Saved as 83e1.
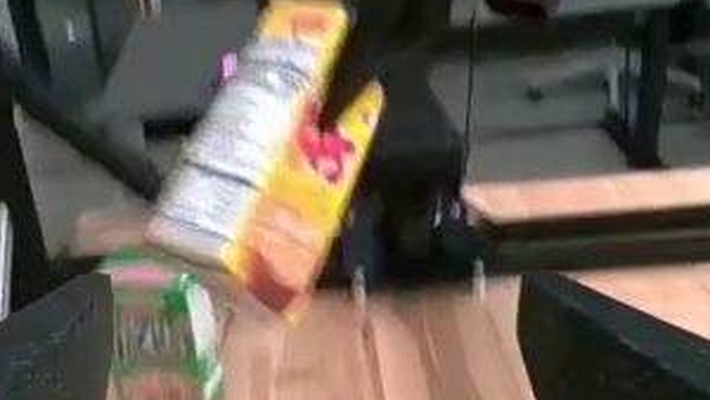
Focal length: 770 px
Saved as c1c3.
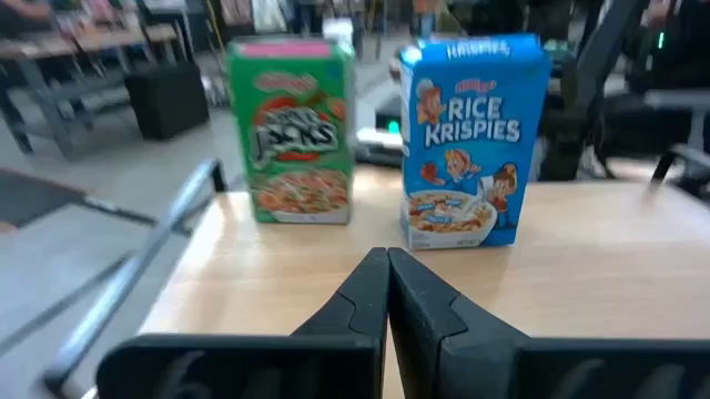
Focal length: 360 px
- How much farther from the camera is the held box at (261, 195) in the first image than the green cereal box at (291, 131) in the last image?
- 0.069 meters
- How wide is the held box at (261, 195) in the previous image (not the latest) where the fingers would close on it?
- About 0.072 meters
